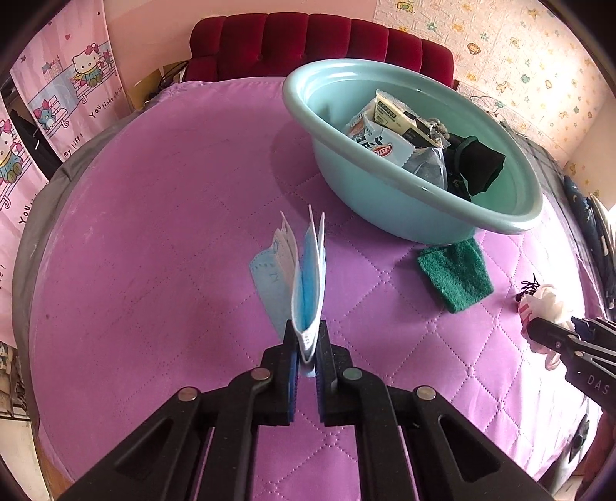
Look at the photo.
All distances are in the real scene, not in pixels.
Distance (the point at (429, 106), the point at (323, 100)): 15 centimeters
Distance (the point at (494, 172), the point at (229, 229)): 28 centimeters
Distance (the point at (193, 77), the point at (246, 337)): 113 centimeters
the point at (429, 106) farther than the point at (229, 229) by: 4 centimeters
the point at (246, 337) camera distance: 16 centimeters
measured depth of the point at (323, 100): 21 centimeters
